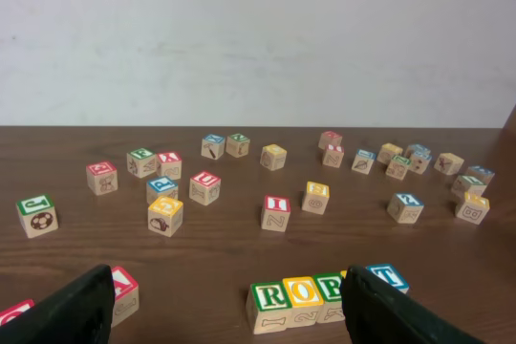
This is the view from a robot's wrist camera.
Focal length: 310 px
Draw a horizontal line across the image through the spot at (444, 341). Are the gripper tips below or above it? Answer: above
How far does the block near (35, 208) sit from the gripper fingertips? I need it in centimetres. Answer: 29.8
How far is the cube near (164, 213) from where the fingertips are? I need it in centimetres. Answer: 25.2
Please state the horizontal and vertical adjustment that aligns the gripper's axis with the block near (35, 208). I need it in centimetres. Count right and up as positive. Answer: (-19.7, -10.2)
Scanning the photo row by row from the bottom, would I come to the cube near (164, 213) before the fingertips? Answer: no
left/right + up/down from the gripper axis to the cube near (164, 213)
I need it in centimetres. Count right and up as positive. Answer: (-6.6, -11.7)
